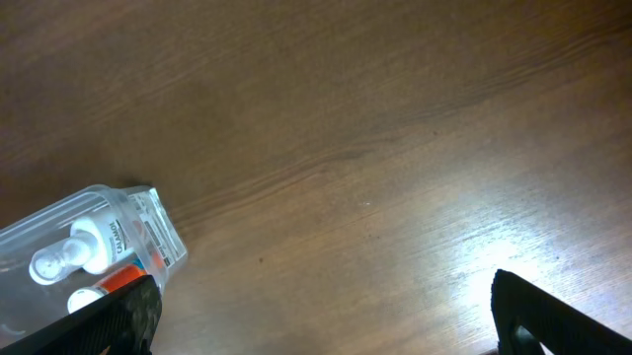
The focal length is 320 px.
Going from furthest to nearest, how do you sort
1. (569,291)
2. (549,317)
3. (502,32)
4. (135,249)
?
(569,291) > (502,32) > (135,249) > (549,317)

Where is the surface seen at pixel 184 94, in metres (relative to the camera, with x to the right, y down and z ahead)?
(-0.159, -0.102, 0.395)

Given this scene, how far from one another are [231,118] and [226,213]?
0.120 m

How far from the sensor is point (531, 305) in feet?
0.238

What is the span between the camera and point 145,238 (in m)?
0.335

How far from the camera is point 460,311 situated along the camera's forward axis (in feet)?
1.364

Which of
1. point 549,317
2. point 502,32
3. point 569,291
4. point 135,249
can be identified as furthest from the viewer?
point 569,291

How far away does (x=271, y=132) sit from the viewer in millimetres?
397

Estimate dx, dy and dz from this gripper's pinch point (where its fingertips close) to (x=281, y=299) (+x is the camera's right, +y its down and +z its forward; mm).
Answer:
(-41, 127, 326)

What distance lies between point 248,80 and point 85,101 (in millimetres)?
209

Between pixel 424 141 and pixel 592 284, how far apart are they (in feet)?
0.939

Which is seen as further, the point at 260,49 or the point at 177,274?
the point at 177,274

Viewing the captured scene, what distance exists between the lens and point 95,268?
31.2cm

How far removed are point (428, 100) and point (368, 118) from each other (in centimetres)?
7.5

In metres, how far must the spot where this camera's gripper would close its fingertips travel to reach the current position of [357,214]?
0.316

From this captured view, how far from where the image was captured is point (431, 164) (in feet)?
1.297

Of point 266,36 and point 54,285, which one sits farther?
point 54,285

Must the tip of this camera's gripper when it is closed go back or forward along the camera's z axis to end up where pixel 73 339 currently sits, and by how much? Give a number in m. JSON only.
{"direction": "back", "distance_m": 0.035}

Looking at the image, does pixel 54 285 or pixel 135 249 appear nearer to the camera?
pixel 135 249

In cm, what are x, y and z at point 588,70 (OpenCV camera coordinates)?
(32.7, -12.6, 37.7)

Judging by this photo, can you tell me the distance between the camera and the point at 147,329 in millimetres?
83

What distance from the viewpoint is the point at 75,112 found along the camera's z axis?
40.2 cm

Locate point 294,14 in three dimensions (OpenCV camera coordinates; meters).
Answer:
(-0.022, -0.194, 0.381)

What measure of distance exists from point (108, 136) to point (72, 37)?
0.127 metres

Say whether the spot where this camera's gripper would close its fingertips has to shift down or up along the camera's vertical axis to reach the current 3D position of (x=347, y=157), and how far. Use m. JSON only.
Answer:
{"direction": "up", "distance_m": 0.059}

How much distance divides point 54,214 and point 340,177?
0.307 meters

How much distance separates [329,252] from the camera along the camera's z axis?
412 millimetres
